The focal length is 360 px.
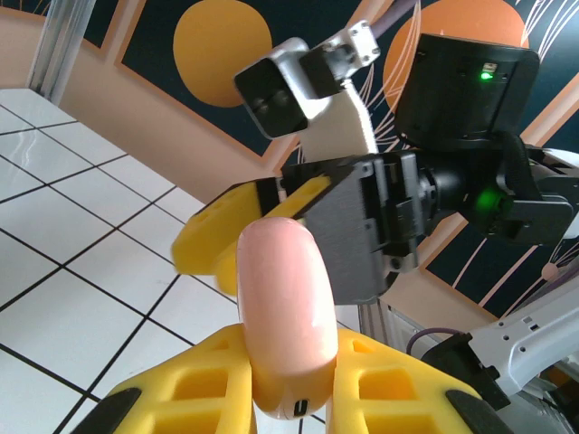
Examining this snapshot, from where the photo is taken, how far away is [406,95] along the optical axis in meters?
0.23

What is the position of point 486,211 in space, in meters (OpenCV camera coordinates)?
(0.136, -0.005, 0.243)

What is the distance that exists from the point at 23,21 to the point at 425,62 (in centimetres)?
65.2

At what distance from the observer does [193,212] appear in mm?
595

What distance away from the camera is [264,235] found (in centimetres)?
8.0

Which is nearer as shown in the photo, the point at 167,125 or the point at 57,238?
the point at 57,238

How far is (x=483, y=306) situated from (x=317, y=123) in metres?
0.69

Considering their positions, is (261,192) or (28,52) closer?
(261,192)

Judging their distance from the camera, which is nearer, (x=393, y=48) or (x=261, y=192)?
(x=261, y=192)

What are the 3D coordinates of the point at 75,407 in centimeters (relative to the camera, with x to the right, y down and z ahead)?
(-16.3, 14.5, 27.3)

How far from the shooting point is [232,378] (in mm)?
67

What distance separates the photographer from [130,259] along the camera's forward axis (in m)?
0.43

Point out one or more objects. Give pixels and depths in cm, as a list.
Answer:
- pale pink charging case [288, 308]: 7.1 cm

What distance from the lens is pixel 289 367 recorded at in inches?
2.71

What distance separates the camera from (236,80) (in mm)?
188

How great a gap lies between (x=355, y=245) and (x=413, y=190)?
4.4 cm

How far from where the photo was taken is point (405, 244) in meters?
0.17

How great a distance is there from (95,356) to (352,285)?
0.889 ft
